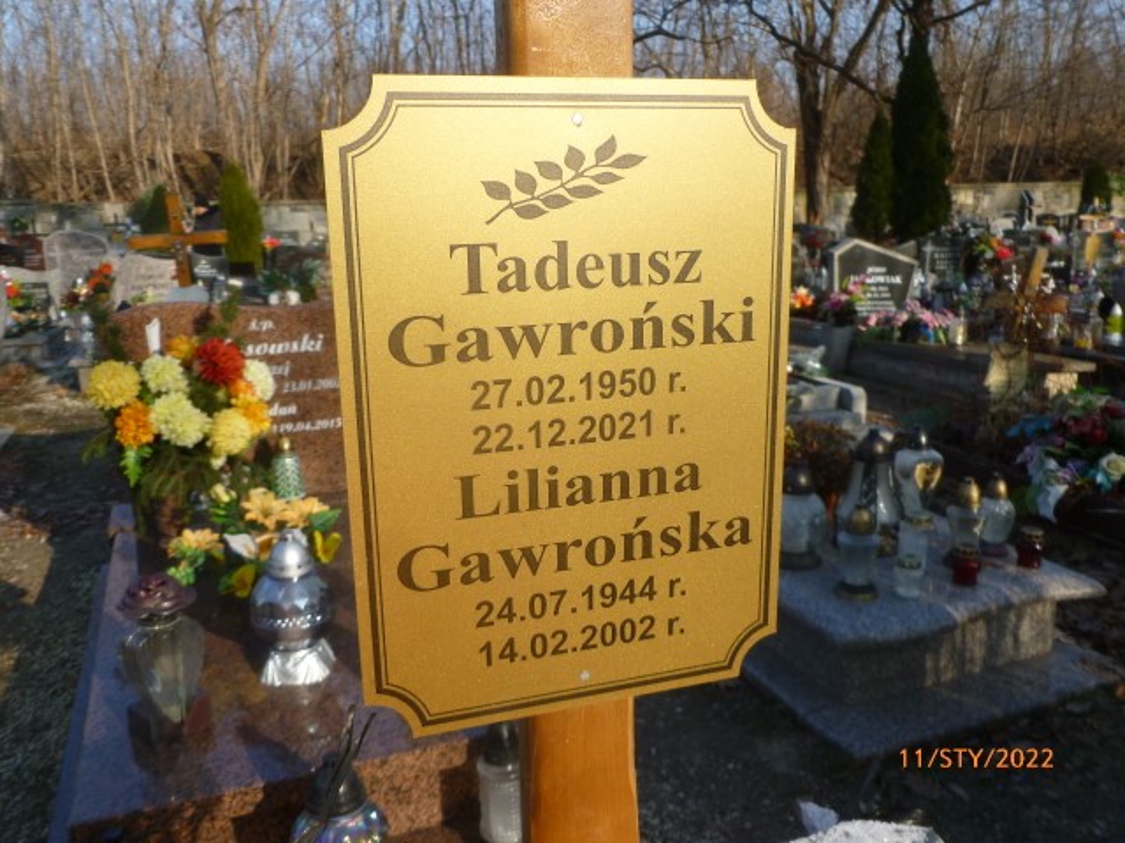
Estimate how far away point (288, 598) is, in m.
1.437
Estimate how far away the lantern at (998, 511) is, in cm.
257.2
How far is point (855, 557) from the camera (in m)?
2.239
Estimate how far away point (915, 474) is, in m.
2.752
